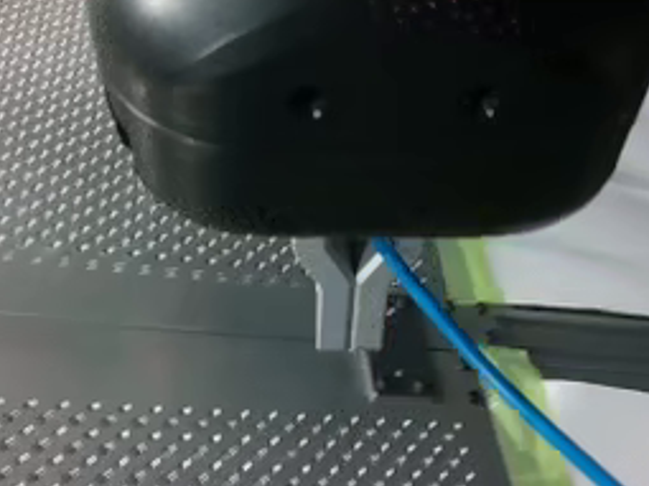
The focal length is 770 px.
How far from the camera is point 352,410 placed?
55.3 cm

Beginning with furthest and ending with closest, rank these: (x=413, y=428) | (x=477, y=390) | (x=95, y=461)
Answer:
(x=477, y=390) → (x=413, y=428) → (x=95, y=461)

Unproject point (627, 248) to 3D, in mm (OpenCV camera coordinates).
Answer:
(290, 6, 758)

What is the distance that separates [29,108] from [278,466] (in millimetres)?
391

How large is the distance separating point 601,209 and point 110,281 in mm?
489

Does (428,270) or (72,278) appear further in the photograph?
(428,270)

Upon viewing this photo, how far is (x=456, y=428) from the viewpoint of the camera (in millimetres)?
568

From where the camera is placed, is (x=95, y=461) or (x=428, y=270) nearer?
(x=95, y=461)

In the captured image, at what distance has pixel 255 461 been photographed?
50.6 cm

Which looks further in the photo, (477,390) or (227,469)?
(477,390)

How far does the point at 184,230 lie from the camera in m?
0.629

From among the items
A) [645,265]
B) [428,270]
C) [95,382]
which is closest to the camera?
[95,382]

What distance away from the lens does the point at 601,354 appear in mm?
655

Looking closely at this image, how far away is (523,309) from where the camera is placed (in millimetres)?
667

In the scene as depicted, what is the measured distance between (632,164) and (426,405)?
43.2cm

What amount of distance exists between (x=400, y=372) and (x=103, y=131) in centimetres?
33.7

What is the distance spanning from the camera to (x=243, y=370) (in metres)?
0.552

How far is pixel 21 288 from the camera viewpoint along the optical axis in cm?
55.0

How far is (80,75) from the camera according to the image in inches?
28.61

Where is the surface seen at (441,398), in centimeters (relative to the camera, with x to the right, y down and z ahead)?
(8.9, 11.8, 58.3)

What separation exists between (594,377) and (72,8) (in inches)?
24.02

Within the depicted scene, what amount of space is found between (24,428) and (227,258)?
20.9 cm

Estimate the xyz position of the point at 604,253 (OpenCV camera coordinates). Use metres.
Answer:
(0.263, 0.010, 0.743)
